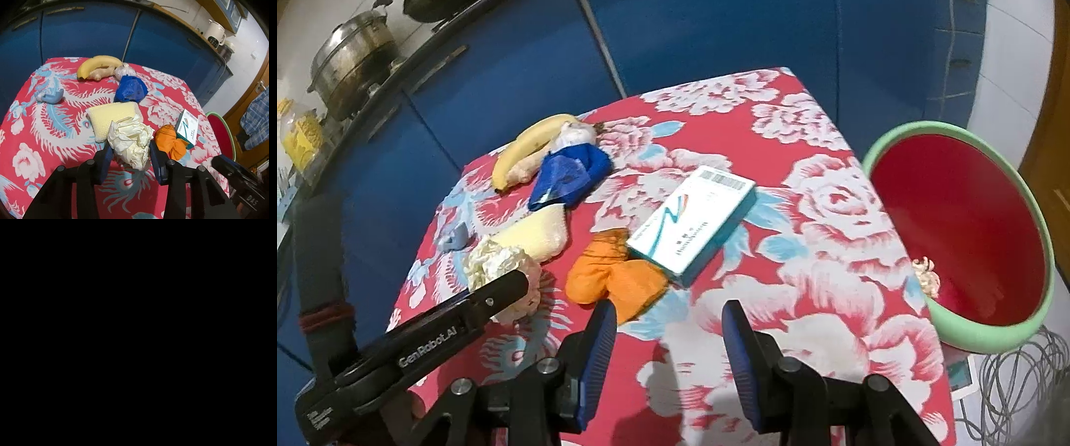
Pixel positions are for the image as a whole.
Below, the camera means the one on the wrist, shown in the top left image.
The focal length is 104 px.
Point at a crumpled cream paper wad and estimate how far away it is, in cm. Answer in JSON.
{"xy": [131, 140], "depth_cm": 10.2}
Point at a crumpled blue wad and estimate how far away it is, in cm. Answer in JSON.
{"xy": [131, 91], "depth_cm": 19.0}
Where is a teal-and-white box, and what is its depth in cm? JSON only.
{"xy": [187, 129], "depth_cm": 18.8}
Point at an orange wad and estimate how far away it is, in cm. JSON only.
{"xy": [170, 143], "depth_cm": 15.3}
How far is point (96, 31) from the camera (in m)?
0.284
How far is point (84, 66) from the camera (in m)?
0.206
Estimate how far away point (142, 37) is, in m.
0.354
